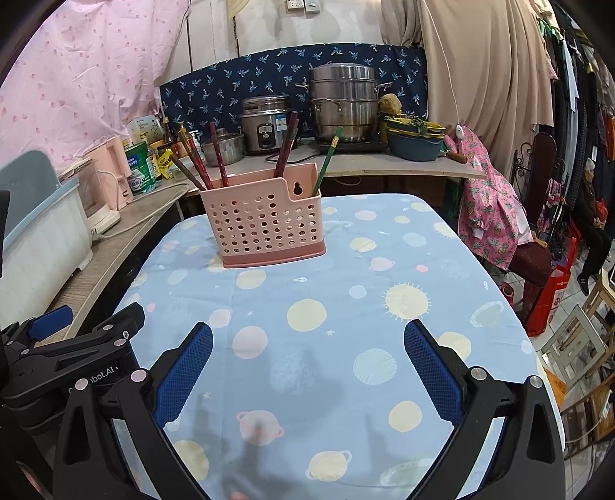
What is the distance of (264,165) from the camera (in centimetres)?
80.9

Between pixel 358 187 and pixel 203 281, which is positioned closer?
pixel 203 281

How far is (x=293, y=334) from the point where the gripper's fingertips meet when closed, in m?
0.171

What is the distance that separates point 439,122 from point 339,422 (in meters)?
1.298

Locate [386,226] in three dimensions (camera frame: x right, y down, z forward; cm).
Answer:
(15.6, -6.5, 46.4)

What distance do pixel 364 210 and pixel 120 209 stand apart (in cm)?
76.7

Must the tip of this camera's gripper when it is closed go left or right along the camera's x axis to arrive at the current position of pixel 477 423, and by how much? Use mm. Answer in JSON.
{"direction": "right", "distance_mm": 47}

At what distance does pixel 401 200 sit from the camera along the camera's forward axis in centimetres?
56.2

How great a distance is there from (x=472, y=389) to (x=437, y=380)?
1.7cm

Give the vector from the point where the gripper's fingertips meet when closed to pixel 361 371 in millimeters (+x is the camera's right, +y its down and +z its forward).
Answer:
(57, 88, 109)

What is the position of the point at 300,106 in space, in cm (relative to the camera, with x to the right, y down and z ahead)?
(-4.5, -78.1, 104.9)

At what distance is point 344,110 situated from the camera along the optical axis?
0.744 meters

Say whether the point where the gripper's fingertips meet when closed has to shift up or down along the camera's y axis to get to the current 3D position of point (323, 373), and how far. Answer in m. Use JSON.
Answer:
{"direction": "down", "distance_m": 0.090}

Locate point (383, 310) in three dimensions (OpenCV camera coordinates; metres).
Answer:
(0.099, 0.069, 0.302)

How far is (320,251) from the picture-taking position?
41.3 cm

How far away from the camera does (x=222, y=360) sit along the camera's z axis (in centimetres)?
26.2

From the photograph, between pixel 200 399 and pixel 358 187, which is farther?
pixel 358 187

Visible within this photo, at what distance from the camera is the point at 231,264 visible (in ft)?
1.342

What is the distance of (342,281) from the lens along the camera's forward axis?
0.354 m

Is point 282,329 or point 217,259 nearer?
point 282,329

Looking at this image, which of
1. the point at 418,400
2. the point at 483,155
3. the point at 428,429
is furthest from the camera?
the point at 483,155

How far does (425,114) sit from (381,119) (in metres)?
0.303

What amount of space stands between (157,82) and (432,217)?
1450mm

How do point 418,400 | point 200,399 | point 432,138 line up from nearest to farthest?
1. point 418,400
2. point 200,399
3. point 432,138

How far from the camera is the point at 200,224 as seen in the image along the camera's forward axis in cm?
56.3

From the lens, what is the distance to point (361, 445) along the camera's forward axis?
6.75 inches

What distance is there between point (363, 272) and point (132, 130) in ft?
4.033
